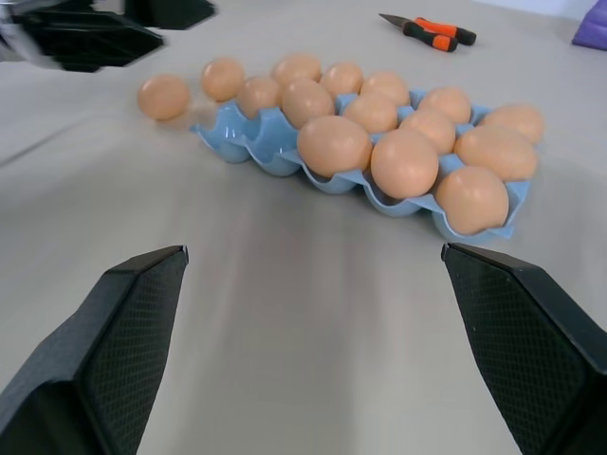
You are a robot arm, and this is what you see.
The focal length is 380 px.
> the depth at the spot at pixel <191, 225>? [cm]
I'd say 25 cm.
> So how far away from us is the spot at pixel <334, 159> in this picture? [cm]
The depth is 25 cm.
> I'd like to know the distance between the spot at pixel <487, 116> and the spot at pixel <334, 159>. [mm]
My estimate is 139 mm.
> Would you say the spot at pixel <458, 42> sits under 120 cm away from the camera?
Yes.
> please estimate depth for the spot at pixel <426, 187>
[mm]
Close to 226 mm.
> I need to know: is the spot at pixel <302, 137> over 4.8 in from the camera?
Yes.
